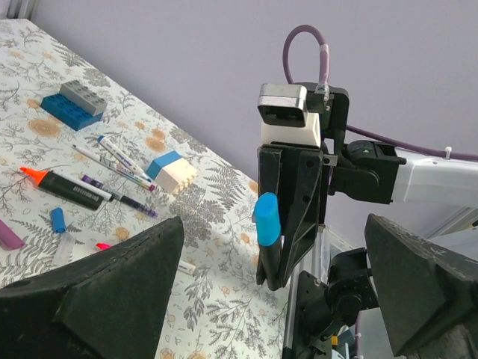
By how much, and which way, is the blue-and-white block at (170, 171) off to the side of the gripper, in centimetres?
18.0 to the left
In this wrist-cam shot, is the orange-capped highlighter at (51, 182) on the left or the right side of the fingers?
left
You're trying to reach the small blue cap at (58, 224). Move left or right?
left
How far does the arm still need to advance before the fingertips are even with the small blue cap at (58, 224), in centimetres? Number only.
12.5
tcp to the orange-capped highlighter at (51, 182) along the approach axis, how far
Report lengths in centimetres. Number only.
17.8
